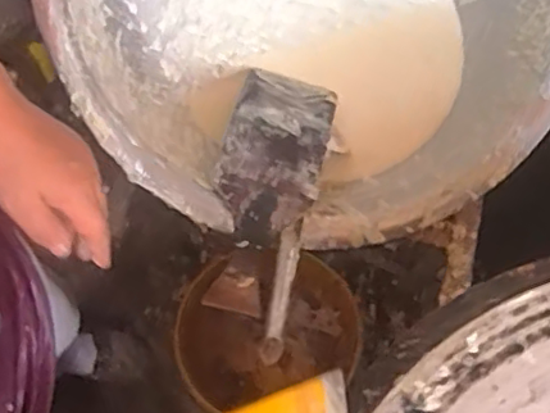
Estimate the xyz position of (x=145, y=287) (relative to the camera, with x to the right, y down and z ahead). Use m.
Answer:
(-0.234, 0.147, 1.319)

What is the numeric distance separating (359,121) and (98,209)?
0.443m

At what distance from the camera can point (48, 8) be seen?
2.072 feet

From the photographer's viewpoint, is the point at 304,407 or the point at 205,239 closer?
the point at 304,407

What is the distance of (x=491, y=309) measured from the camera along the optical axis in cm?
56.3

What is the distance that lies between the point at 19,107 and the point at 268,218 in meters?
0.301

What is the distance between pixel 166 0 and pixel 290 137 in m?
0.219

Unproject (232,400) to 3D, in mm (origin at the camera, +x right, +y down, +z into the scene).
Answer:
(-65, 297, 1113)

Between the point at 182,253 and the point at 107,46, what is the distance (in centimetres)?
63.5

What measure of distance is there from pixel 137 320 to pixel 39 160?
880mm

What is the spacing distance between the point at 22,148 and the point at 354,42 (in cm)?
52.0

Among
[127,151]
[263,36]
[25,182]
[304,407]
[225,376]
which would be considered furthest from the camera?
[225,376]

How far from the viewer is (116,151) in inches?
26.20

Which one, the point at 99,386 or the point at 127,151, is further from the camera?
the point at 99,386

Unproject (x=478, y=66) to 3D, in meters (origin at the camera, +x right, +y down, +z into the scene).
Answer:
(0.243, -0.167, 0.867)

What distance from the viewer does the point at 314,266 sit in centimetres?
104.2

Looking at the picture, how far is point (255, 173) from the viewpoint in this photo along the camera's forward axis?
28.64 inches

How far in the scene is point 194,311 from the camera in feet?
3.780

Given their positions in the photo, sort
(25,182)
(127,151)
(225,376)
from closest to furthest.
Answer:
(25,182)
(127,151)
(225,376)

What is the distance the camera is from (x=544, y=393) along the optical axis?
0.540 m

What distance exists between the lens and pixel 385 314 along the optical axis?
1.294 metres

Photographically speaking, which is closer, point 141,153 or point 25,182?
point 25,182

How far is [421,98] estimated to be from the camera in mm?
865
